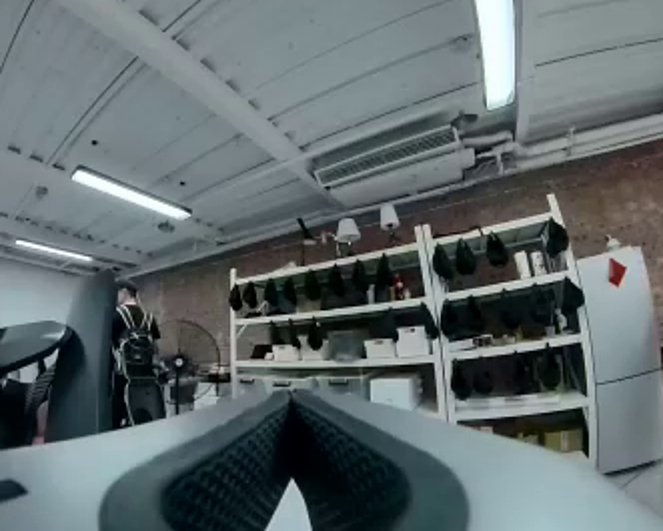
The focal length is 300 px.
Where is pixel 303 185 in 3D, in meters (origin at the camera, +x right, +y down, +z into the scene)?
(-0.319, -0.938, 3.442)

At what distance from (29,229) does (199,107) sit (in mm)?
4101

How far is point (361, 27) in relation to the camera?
1572 millimetres

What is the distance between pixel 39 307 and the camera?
4355 mm

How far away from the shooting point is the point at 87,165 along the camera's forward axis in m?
2.44

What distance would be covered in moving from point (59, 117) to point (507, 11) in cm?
319.6

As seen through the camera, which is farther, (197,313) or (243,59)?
(197,313)

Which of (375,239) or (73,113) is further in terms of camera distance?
(375,239)

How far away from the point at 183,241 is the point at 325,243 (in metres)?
2.89

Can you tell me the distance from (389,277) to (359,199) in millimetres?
1142

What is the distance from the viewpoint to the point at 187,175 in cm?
296.3

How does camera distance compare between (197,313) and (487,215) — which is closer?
(487,215)

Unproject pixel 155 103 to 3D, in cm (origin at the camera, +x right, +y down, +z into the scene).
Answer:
(-133.7, -125.6, 190.2)

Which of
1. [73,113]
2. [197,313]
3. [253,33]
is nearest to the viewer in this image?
[253,33]

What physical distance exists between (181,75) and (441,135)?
2026 mm

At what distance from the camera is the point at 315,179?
3040 mm

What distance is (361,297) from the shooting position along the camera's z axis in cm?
283.6

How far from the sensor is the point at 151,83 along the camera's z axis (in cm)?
171.5

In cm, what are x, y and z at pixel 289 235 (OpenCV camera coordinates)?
(-54.6, -39.3, 389.8)

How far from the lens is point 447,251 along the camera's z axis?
2.39 metres

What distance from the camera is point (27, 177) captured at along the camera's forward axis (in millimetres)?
2295

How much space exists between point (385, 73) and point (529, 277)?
5.955ft

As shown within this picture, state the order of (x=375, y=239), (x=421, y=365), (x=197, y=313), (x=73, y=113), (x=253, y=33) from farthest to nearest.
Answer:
(x=197, y=313), (x=375, y=239), (x=421, y=365), (x=73, y=113), (x=253, y=33)
